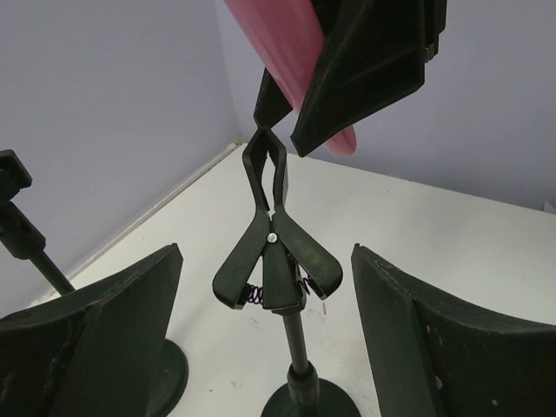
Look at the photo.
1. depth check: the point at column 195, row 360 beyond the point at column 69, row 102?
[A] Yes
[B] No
B
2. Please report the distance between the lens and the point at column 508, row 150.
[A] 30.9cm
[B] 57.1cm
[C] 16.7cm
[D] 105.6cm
B
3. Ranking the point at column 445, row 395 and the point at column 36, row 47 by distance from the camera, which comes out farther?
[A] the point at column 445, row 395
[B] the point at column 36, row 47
B
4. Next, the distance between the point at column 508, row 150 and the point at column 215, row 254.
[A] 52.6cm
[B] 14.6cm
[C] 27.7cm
A
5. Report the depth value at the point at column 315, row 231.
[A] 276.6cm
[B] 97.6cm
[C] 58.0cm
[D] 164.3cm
C
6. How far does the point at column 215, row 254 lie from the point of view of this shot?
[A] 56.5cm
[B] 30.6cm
A
